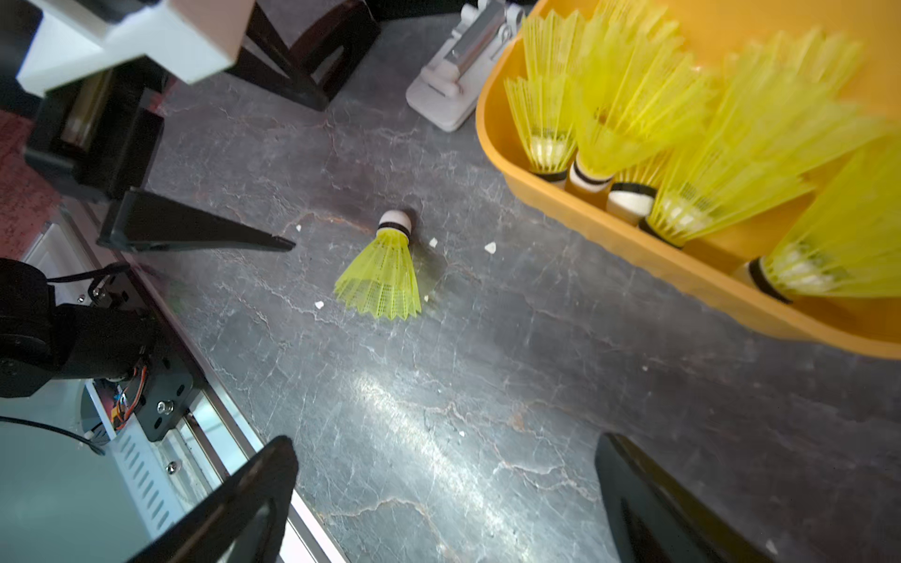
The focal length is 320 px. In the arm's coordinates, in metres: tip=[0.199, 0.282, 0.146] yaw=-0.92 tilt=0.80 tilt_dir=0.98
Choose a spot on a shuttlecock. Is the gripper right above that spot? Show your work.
Shuttlecock: pixel (385, 267)
Spot straight below the gripper: (508, 411)
Offset right in the picture ≈ -0.076 m
Offset up in the picture ≈ 0.090 m
Picture right, in the arm's axes = (cos(yaw), sin(yaw)) = (cos(-0.92), sin(-0.92)) = (0.606, -0.796)
Picture up, in the arm's axes = (-sin(yaw), cos(yaw)) = (0.796, 0.606)
Move = offset right × picture right + offset up × picture up = -0.076 × (0.606, -0.796) + 0.090 × (0.796, 0.606) = (0.026, 0.115) m
Target = tip + move = (0.199, 0.282) + (0.026, 0.115) = (0.225, 0.397) m
Distance to move = √(0.026² + 0.115²) = 0.118 m
Lined up (within 0.02 m)? 0.118 ≥ 0.02, so no
